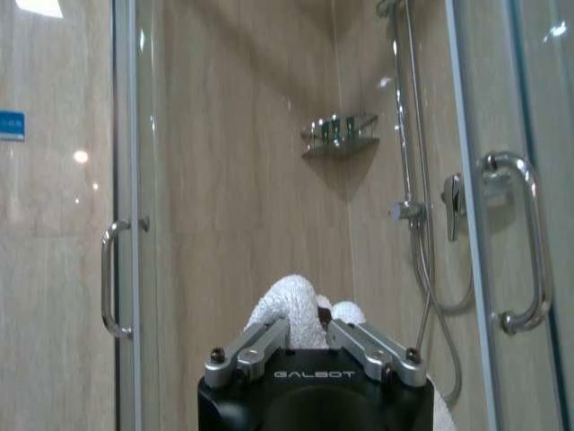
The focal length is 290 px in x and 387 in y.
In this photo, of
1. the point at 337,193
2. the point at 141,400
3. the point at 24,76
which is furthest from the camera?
the point at 337,193

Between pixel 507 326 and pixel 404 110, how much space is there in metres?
0.74

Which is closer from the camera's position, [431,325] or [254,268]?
[431,325]

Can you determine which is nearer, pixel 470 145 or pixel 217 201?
pixel 470 145

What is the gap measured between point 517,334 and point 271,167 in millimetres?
926

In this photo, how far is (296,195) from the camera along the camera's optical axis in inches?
46.50

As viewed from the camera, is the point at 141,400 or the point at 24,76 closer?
the point at 141,400

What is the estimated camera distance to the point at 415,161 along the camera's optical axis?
94.3 cm

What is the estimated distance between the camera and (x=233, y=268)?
104.5 centimetres

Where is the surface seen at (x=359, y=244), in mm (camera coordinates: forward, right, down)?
(1204, 286, 69)

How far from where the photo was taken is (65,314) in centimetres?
82.8

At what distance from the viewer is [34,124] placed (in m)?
0.84

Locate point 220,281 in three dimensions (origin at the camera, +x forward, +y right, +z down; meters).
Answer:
(1.020, -0.242, 0.154)

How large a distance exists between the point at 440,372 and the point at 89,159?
1.16 metres

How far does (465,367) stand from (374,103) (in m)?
0.74

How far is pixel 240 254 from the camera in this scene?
1.06 metres

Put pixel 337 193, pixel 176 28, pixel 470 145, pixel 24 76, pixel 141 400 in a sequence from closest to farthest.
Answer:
pixel 470 145
pixel 141 400
pixel 24 76
pixel 176 28
pixel 337 193

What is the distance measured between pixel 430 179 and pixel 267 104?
0.64 m

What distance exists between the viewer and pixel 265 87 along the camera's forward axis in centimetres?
117.1

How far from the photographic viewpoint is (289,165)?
1.18 metres

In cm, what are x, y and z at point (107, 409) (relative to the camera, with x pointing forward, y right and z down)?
(84.3, -53.0, 40.7)

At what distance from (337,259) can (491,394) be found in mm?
905

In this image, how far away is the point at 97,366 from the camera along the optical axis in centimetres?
84.7
